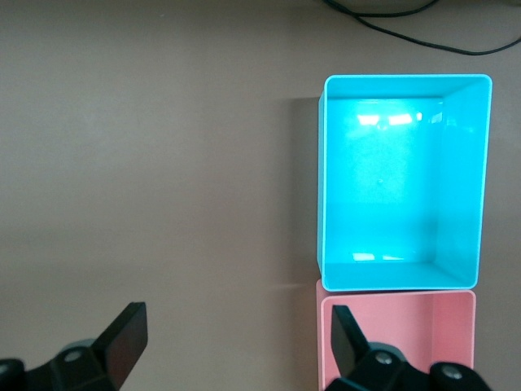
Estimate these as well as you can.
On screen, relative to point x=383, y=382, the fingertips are higher.
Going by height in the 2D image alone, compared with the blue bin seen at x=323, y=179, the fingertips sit lower.
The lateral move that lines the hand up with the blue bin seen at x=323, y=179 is 10.5 centimeters right.
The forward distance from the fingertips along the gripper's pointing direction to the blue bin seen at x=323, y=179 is 31.4 centimeters.
